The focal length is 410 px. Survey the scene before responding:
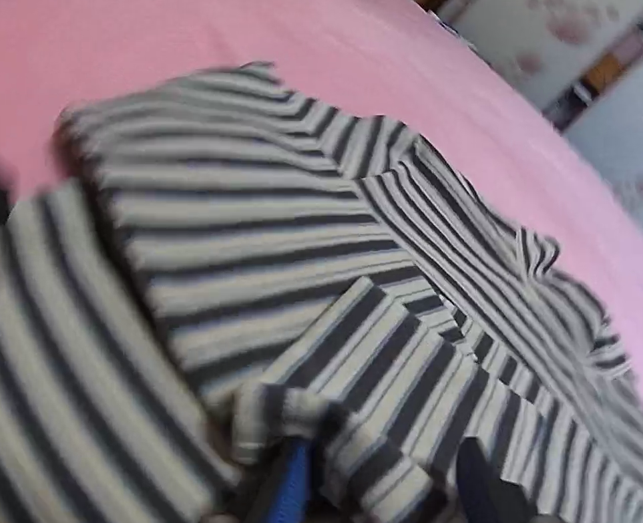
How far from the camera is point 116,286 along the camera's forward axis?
13.7 cm

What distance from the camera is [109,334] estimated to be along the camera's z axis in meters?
0.12

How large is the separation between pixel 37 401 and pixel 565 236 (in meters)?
0.53

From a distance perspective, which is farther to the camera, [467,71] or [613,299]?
[467,71]

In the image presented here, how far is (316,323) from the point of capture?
155 millimetres

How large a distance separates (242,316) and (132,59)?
0.26 meters

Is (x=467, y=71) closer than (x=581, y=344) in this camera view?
No

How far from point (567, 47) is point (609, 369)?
73.21 inches

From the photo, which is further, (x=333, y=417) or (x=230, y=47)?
(x=230, y=47)

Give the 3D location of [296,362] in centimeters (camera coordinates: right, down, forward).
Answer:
(-0.9, 3.5, 14.0)

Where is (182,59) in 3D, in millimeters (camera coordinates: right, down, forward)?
(-120, -173, 302)

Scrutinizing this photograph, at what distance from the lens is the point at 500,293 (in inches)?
9.80

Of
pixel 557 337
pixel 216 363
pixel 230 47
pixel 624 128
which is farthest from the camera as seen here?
pixel 624 128

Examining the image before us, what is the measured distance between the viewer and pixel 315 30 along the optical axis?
488 mm

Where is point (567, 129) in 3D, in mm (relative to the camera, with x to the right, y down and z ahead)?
(1095, -671, 1594)

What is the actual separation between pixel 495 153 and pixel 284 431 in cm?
49.4

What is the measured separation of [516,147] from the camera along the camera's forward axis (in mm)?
591

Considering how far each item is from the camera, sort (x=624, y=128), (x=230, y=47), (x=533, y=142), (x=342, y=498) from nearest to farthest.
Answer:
(x=342, y=498)
(x=230, y=47)
(x=533, y=142)
(x=624, y=128)

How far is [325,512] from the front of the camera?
113mm

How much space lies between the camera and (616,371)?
0.869 feet

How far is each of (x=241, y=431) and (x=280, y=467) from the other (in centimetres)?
2.3

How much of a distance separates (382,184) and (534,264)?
146 mm

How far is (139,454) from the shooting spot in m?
0.10
